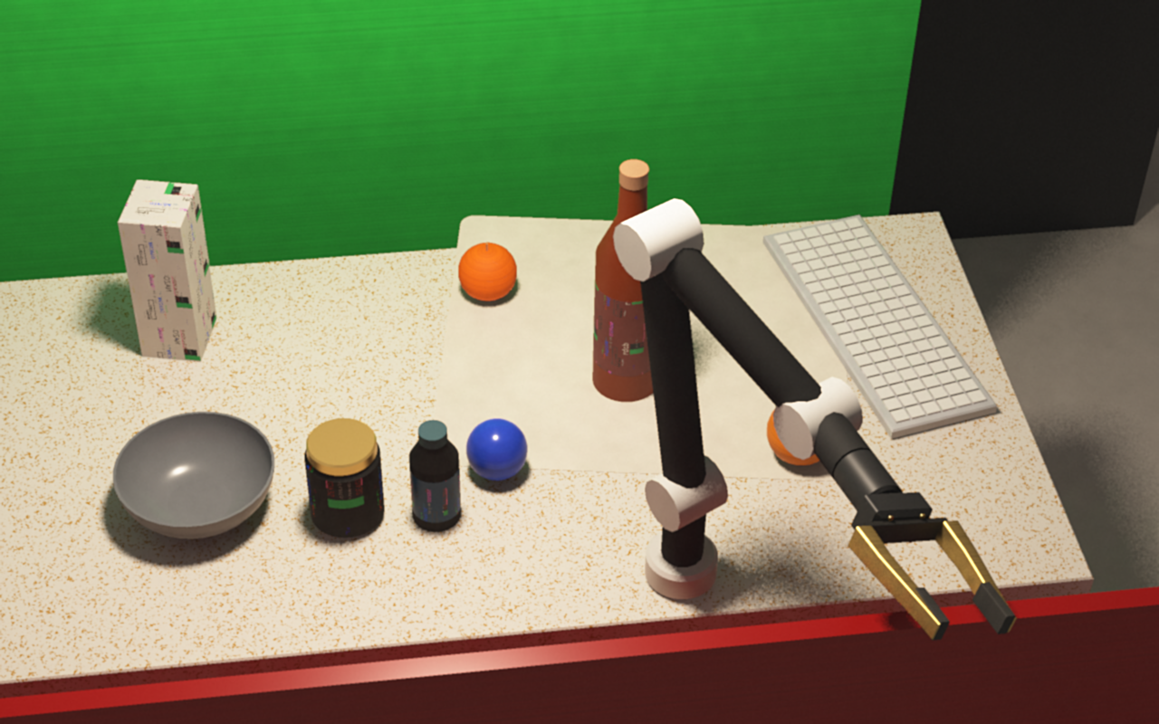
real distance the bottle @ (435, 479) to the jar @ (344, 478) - 0.09 m
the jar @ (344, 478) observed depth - 2.05 m
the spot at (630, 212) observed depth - 2.11 m
